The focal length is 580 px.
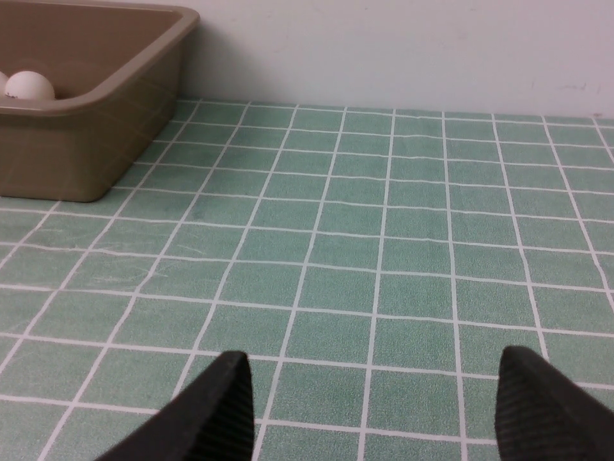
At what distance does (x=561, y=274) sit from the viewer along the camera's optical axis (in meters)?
0.361

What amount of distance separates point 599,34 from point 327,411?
0.427 metres

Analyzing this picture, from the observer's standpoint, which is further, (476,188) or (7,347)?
(476,188)

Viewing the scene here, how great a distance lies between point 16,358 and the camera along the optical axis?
0.324 meters

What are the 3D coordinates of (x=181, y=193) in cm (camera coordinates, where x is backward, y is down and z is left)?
(-45.5, -2.8, 9.5)

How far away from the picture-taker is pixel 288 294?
35.6cm

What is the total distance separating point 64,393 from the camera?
11.93 inches

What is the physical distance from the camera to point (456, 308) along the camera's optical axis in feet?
1.112

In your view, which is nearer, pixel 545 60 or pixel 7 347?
pixel 7 347

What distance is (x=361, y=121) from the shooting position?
55.4 centimetres

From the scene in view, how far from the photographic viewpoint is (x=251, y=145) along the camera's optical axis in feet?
1.698

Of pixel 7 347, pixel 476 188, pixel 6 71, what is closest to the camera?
pixel 7 347

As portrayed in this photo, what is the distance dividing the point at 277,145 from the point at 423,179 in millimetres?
136

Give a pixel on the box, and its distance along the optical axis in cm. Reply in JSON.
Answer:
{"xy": [62, 147], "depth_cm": 40.7}

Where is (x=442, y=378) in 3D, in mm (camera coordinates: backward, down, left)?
(-297, 77, -71)

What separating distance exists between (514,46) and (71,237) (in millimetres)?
406

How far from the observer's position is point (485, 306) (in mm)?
340

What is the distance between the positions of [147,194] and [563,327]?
1.019 ft
